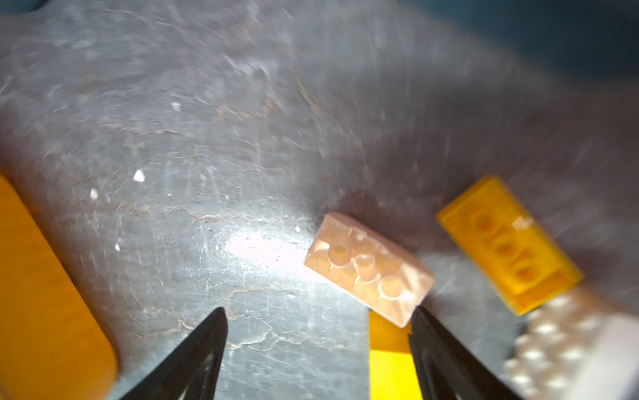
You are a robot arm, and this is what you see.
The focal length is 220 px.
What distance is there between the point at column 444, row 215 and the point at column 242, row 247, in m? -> My estimate is 0.130 m.
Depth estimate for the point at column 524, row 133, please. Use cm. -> Maybe 11.5 cm.
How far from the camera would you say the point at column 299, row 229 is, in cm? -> Roughly 14.9 cm from the viewpoint.
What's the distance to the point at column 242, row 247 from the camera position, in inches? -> It's about 6.3 in away.
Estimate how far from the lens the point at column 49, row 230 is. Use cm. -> Somewhere near 19.5 cm.
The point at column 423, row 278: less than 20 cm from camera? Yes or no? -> yes
